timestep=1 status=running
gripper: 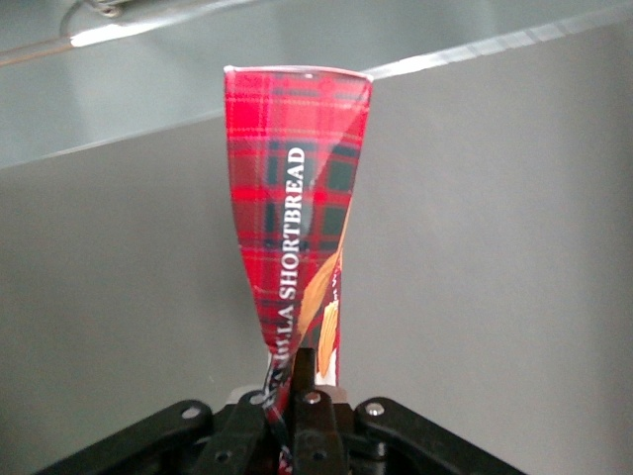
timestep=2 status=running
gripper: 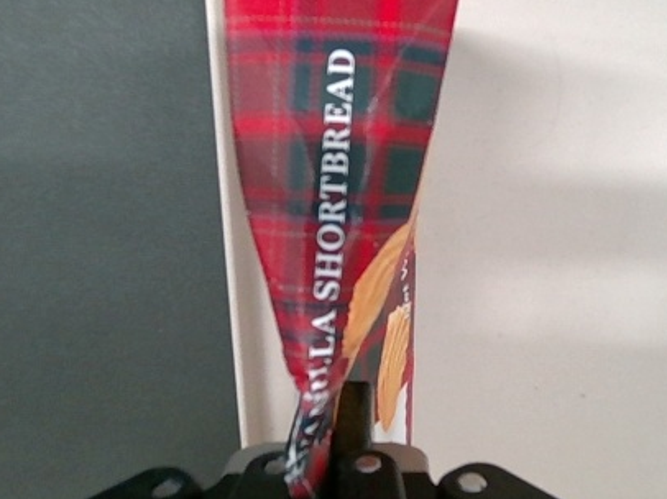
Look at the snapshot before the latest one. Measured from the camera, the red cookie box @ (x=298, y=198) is 10.0 centimeters away.
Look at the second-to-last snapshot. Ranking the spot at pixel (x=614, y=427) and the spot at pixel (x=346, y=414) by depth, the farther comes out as the spot at pixel (x=614, y=427).
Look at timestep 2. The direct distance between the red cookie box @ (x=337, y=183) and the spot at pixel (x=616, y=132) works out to 15.6 centimeters.
